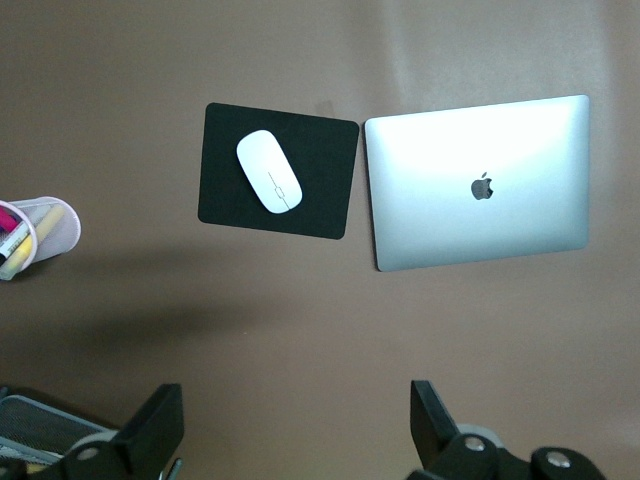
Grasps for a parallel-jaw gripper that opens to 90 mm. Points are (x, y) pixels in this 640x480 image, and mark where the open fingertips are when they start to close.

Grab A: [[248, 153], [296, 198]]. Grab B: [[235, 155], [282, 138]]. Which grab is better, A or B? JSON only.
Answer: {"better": "B", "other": "too_narrow"}

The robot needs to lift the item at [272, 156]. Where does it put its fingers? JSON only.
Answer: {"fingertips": [[245, 185], [295, 159]]}

